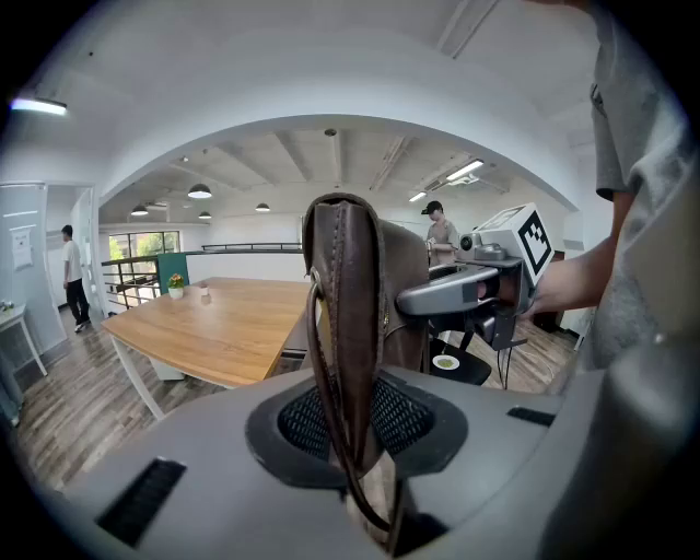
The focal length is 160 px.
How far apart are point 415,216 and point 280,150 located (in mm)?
4913

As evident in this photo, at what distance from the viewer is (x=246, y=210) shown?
5.65 meters

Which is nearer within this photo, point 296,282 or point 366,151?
point 296,282

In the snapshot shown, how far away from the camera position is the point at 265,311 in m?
0.72

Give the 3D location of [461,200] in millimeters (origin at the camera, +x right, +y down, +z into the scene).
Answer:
(3509, -2474, 4338)

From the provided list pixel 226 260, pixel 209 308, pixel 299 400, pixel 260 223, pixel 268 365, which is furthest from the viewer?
pixel 260 223

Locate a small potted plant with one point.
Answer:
[176, 288]

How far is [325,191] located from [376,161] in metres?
2.29

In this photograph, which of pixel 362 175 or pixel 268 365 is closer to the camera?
pixel 268 365

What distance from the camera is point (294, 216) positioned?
5.80 meters

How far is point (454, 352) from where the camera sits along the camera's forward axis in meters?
0.88

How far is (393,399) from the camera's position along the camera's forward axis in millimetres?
75

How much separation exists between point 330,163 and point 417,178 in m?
2.72

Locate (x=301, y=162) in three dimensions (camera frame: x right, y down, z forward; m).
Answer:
(-1.469, -3.561, 4.312)

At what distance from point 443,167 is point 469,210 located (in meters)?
1.53

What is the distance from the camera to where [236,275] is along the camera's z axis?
1.26 metres

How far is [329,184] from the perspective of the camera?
552.7 centimetres

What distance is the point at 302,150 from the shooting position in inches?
147.12
